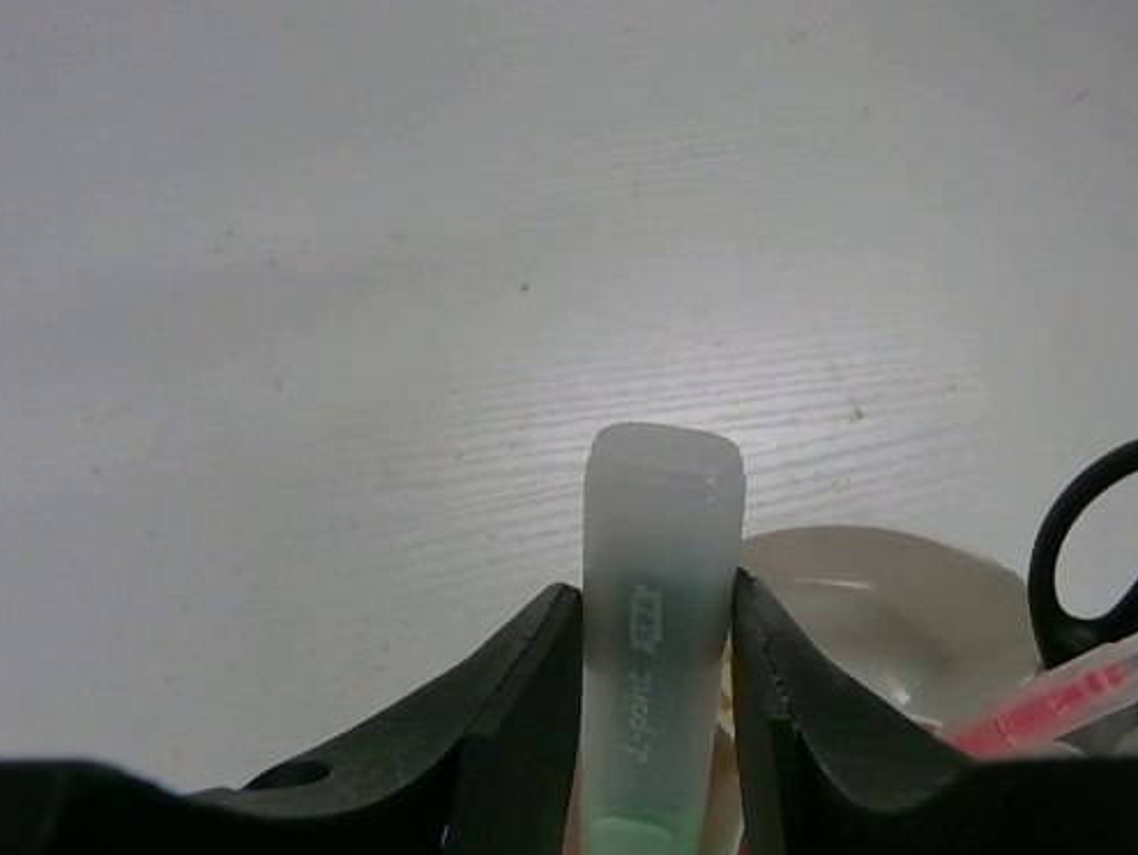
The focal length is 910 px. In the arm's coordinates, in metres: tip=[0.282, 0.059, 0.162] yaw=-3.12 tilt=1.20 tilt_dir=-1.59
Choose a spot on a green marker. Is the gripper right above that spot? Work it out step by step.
Green marker: at (666, 487)
Spot straight below the gripper: (657, 598)
Gap right in the image ~ 0.000 m
Gap up in the image ~ 0.010 m
Image right, in the arm's axes = (cos(yaw), sin(yaw)) = (cos(-3.12), sin(-3.12)) = (-1.000, -0.022)
Image up, in the arm's axes = (-sin(yaw), cos(yaw)) = (0.022, -1.000)
Move = gap right * image right + gap up * image up = 0.000 * (-1.000, -0.022) + 0.010 * (0.022, -1.000) = (0.000, -0.010) m
Target = tip + move = (0.282, 0.059) + (0.000, -0.010) = (0.282, 0.049) m
Length of the move = sqrt(0.000**2 + (-0.010)**2) = 0.010 m
Lined up (within 0.02 m)? 0.010 < 0.02, so yes
